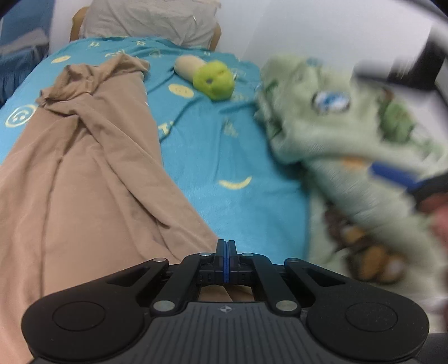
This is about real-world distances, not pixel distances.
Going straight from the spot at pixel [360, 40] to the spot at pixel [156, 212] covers 0.993 metres.
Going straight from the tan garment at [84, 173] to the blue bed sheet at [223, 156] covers 0.226 metres.
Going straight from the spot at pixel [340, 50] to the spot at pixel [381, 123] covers 0.655 metres.
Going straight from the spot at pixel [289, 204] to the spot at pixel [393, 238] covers 0.181 metres.
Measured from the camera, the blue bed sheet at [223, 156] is 0.353 metres away.
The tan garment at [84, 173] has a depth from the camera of 0.203 metres.
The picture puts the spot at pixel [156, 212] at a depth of 0.202 metres.
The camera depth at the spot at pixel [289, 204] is 0.338 metres.
